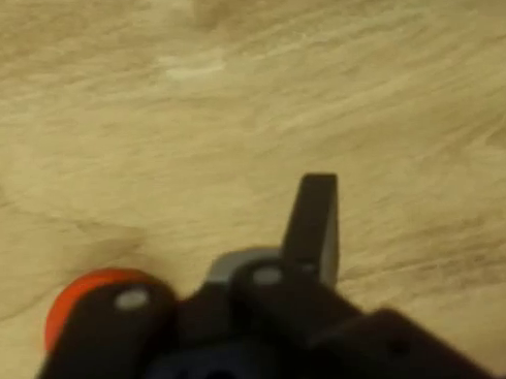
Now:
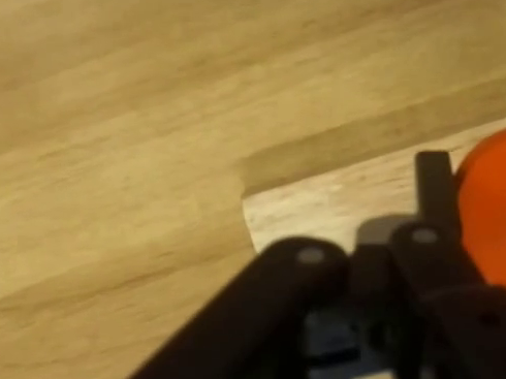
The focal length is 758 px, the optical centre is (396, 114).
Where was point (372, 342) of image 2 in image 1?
on the gripper
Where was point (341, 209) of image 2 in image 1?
out of view
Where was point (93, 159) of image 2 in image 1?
out of view
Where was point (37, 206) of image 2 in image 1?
out of view
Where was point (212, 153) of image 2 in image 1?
out of view
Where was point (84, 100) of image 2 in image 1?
out of view
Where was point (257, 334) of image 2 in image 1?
on the gripper
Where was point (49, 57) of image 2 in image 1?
out of view
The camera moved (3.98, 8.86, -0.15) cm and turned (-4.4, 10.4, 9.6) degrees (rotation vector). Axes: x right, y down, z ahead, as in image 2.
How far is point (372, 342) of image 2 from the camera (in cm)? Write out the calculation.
Match in image 1: it moves with the camera, so can't triangulate
Depth by eye ≈ 11.9 cm
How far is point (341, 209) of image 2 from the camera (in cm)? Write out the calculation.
Match in image 1: out of view, so can't triangulate
Depth by eye ≈ 20.9 cm
